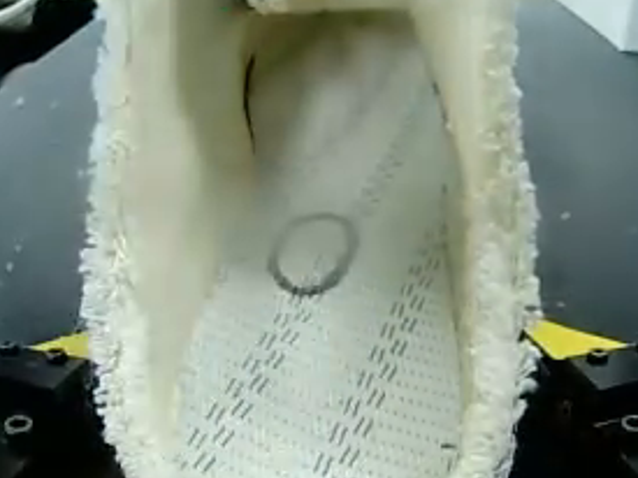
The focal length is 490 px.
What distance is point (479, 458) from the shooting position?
7.2 cm

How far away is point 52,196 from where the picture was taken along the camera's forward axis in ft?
0.56

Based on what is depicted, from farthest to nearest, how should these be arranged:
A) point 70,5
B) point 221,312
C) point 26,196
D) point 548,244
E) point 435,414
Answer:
point 70,5 > point 26,196 > point 548,244 > point 221,312 > point 435,414

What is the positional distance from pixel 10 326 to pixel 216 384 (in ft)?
0.24

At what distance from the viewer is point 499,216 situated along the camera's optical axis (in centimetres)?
8.1

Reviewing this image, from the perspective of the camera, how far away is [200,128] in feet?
0.41

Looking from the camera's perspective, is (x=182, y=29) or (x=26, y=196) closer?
(x=182, y=29)

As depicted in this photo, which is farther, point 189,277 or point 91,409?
point 189,277

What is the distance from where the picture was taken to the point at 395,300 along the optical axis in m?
0.12

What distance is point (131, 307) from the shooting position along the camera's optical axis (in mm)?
88

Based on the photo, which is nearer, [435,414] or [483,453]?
[483,453]

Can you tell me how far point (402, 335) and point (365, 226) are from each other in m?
0.04

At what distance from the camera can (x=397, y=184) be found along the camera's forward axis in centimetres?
15.0

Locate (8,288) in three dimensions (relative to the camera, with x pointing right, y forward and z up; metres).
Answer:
(-0.100, 0.136, -0.020)

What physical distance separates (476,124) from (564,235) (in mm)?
87

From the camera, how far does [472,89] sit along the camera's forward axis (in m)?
0.09

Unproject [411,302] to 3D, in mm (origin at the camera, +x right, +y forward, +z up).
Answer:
(23, 120, -16)

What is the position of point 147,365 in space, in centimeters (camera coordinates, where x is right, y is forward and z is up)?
(-3.3, 8.9, -2.5)

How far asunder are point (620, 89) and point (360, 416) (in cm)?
23.6

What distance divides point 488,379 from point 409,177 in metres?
0.09

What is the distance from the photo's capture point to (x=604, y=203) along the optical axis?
161 millimetres

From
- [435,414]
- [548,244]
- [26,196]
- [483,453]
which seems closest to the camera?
[483,453]
